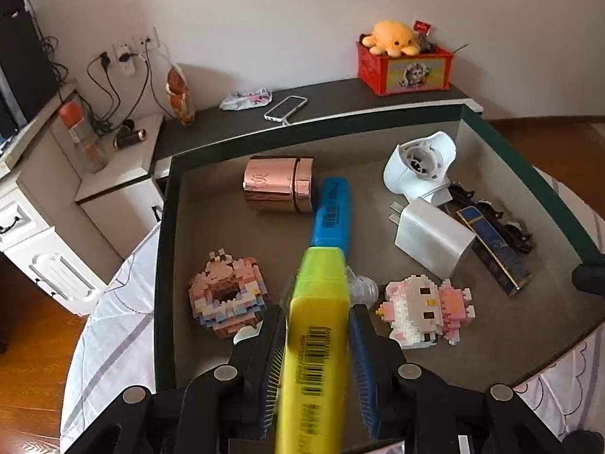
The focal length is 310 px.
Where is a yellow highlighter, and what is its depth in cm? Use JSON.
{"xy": [316, 349], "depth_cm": 10.8}
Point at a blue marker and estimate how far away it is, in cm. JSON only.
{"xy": [333, 214], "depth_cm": 23.0}
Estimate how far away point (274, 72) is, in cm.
105.8
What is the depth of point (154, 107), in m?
0.996
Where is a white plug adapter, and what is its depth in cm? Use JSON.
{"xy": [430, 236], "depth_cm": 18.6}
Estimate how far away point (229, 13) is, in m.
0.832
